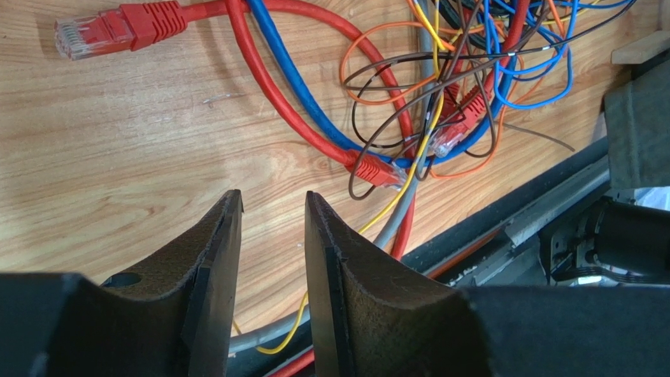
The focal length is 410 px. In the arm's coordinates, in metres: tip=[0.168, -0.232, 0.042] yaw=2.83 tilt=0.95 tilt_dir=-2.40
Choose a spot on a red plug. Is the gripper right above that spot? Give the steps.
Red plug: at (105, 28)
Going straight down, the gripper lands at: (225, 188)
Gap right in the picture ≈ -0.052 m
Gap up in the picture ≈ 0.059 m
Picture right, in the arm's axes = (cos(yaw), sin(yaw)) = (cos(2.83), sin(2.83)) = (-0.952, 0.307)
Picture up, in the arm's axes = (-sin(yaw), cos(yaw)) = (-0.307, -0.952)
Move = gap right × picture right + gap up × picture up = -0.052 × (-0.952, 0.307) + 0.059 × (-0.307, -0.952) = (0.031, -0.072) m
New position = tip + move = (0.168, -0.232) + (0.031, -0.072) = (0.199, -0.304) m
Distance to move = √(0.031² + (-0.072)²) = 0.078 m
Lined up (within 0.02 m)? 0.078 ≥ 0.02, so no
